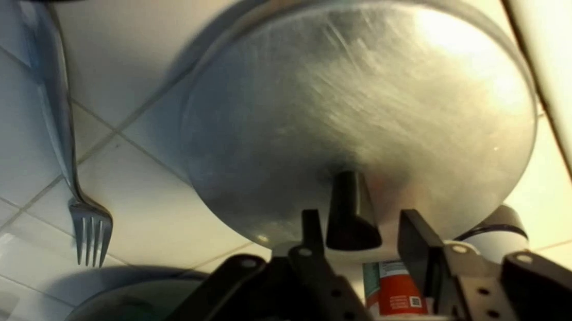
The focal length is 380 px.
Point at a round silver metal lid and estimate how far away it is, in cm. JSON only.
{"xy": [364, 113], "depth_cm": 14.0}
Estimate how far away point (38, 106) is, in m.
0.187
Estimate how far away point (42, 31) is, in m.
0.155
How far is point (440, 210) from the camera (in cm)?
17.5
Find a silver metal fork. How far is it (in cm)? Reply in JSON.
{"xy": [90, 220], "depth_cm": 24.6}
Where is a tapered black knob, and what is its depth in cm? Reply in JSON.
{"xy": [352, 208], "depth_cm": 14.4}
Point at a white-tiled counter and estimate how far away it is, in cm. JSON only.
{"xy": [152, 206], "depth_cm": 24.0}
